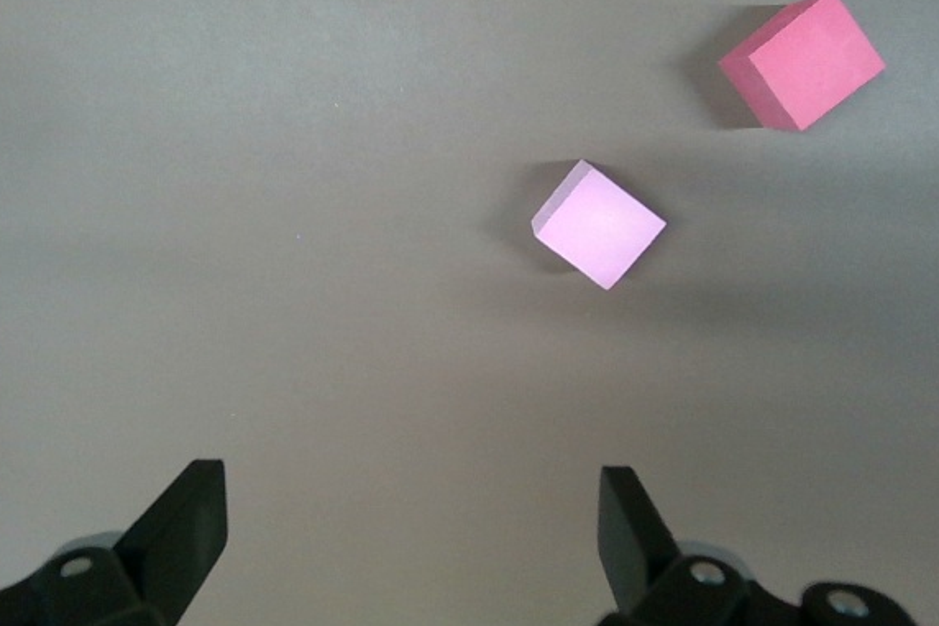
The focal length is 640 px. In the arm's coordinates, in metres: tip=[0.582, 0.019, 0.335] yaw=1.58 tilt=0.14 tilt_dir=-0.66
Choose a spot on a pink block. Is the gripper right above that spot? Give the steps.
Pink block: pixel (806, 58)
Spot straight below the gripper: (477, 253)
Offset right in the picture ≈ 0.208 m
Offset up in the picture ≈ 0.135 m
Picture right, in the arm's axes = (cos(yaw), sin(yaw)) = (cos(1.58), sin(1.58)) = (-0.009, 1.000)
Picture up, in the arm's axes = (-sin(yaw), cos(yaw)) = (-1.000, -0.009)
Move = offset right × picture right + offset up × picture up = 0.208 × (-0.009, 1.000) + 0.135 × (-1.000, -0.009) = (-0.137, 0.207) m
Target = tip + move = (0.582, 0.019) + (-0.137, 0.207) = (0.445, 0.226) m
Distance to move = √((-0.137)² + 0.207²) = 0.248 m
Lined up (within 0.02 m)? 0.248 ≥ 0.02, so no
